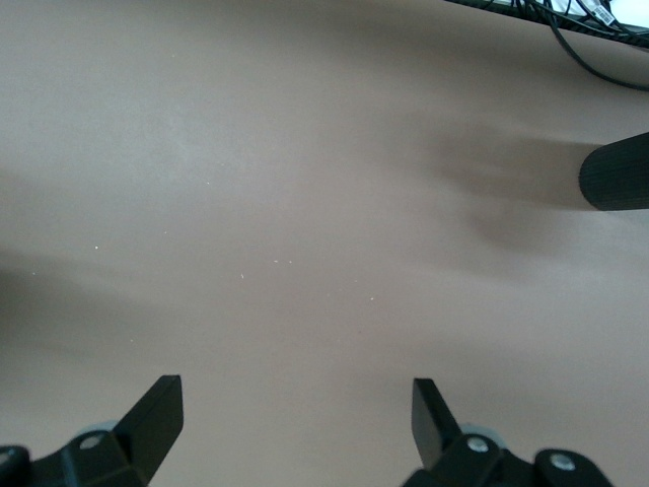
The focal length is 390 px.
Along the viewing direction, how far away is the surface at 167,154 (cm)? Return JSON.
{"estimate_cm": 56.7}

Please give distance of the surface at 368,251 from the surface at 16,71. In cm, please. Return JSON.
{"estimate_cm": 57.0}

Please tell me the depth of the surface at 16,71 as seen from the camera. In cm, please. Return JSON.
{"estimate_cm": 56.1}

